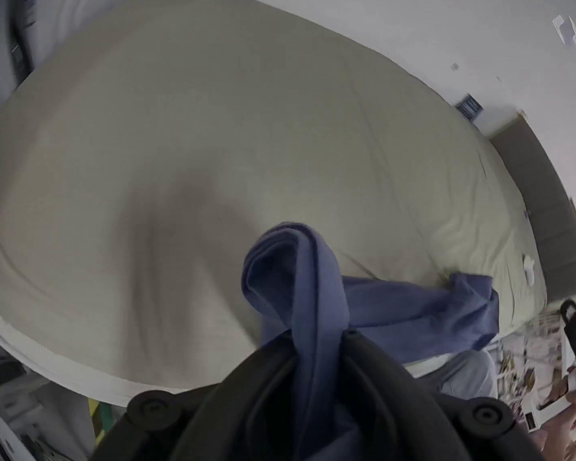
Depth to the surface at (254, 364), please. Answer in a sentence. Answer: The surface at (254, 364) lies at roughly 7.6 centimeters from the camera.
Say which is nearer to the lens: the surface at (146, 227) or the surface at (408, 30). Answer in a sentence. Answer: Of the surface at (146, 227) and the surface at (408, 30), the lower depth value goes to the surface at (146, 227).
Distance between the surface at (408, 30) and the surface at (481, 139) please
Answer in a sentence. Answer: Taking depth into account, the surface at (408, 30) and the surface at (481, 139) are 70.6 centimeters apart.
The surface at (162, 320) and the surface at (354, 37): how much farther off is the second one? Answer in a sentence. Answer: With the surface at (162, 320) set to zero depth, the surface at (354, 37) sits at 54.9 centimeters.
